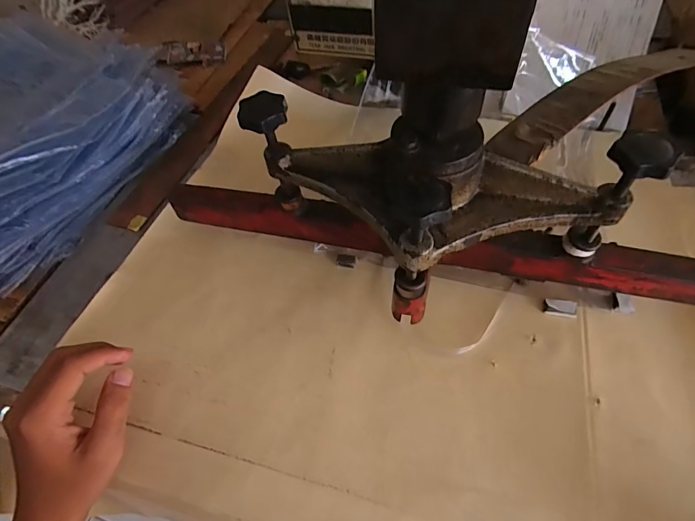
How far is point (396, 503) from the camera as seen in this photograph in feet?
0.927

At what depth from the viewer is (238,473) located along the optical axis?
0.301 m

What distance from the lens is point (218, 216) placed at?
0.396 meters

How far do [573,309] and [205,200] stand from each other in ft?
1.151

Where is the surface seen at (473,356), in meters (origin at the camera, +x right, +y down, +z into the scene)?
(0.105, 0.080, 0.340)

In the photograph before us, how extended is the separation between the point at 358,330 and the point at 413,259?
0.128m

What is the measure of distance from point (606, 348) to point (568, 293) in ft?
0.180

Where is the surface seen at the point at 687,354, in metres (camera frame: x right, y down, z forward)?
(0.275, 0.076, 0.328)

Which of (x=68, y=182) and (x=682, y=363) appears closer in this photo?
(x=682, y=363)

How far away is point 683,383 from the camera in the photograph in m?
0.317

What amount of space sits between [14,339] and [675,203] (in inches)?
26.55

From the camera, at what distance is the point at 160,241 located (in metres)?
0.445

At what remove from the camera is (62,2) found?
0.733m

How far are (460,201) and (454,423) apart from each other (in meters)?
0.168

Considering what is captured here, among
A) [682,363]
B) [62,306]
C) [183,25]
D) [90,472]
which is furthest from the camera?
[183,25]

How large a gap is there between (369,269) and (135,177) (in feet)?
1.071

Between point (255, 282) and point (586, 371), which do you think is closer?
point (586, 371)

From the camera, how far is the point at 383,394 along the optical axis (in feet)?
1.069

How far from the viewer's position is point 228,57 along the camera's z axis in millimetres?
691

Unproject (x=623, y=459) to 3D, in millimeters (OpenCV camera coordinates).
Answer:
(196, 142, 289)

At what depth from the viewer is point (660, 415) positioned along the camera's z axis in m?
0.304

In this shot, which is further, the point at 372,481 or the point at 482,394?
the point at 482,394

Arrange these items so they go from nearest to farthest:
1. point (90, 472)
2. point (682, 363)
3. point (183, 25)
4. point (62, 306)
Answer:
1. point (90, 472)
2. point (682, 363)
3. point (62, 306)
4. point (183, 25)
